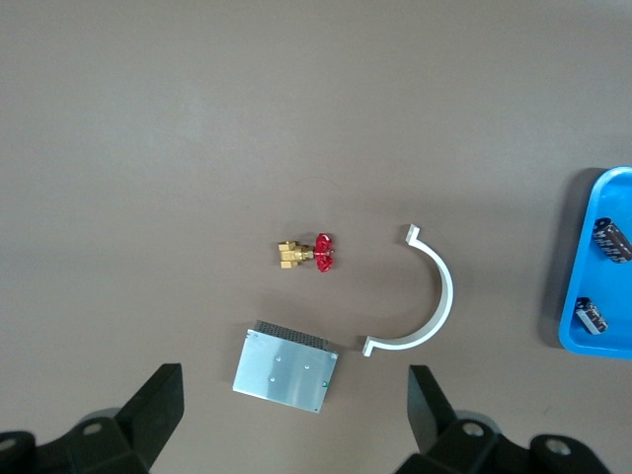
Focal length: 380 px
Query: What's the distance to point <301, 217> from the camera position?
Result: 538 millimetres
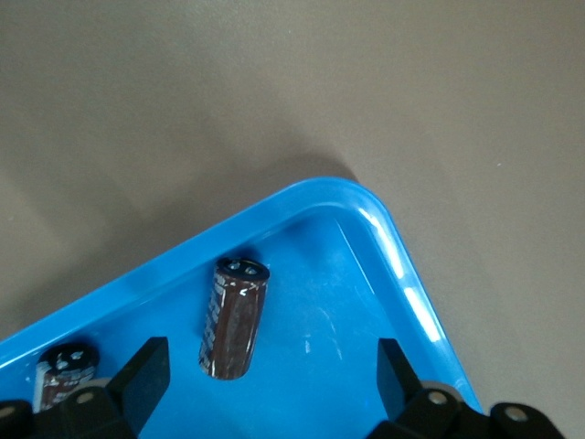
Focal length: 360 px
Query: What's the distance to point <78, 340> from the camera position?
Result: 210 millimetres
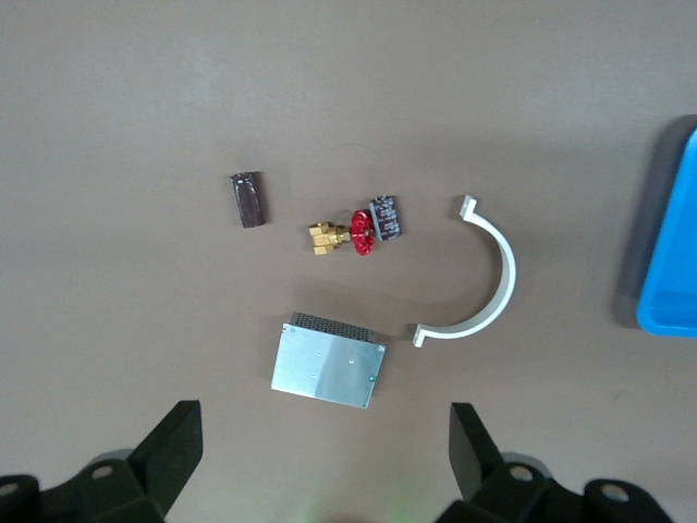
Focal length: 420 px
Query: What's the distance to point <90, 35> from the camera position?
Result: 456 millimetres
